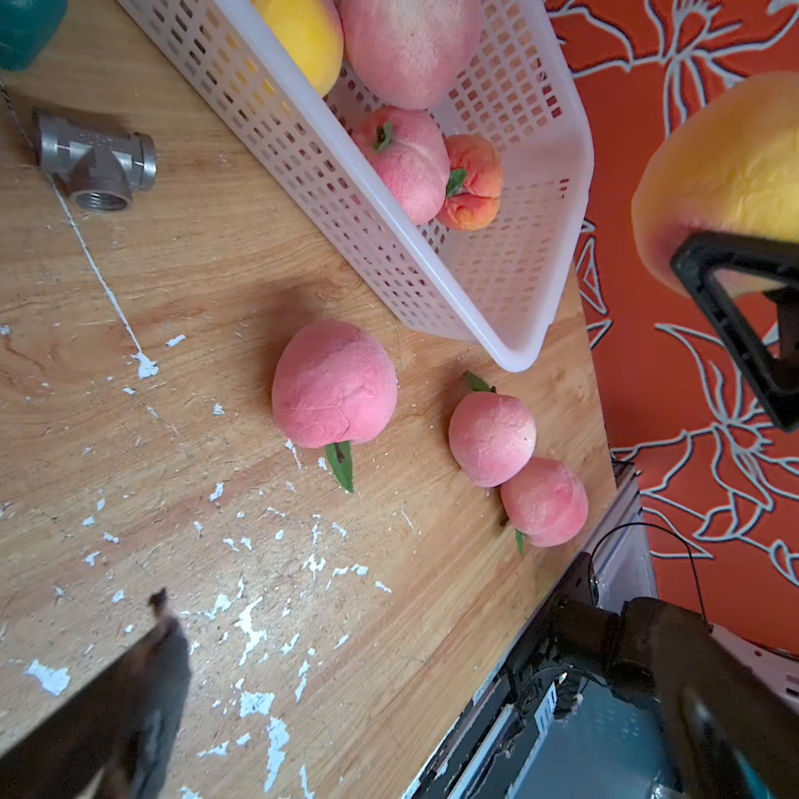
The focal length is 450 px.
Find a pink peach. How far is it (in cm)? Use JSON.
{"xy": [490, 425], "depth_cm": 36.2}
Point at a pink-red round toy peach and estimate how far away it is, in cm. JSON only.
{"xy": [335, 392], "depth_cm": 24.5}
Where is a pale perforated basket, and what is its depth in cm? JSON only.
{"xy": [428, 275], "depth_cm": 24.7}
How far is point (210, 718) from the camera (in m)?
0.25
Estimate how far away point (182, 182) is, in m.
0.26
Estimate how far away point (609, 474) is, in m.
0.65
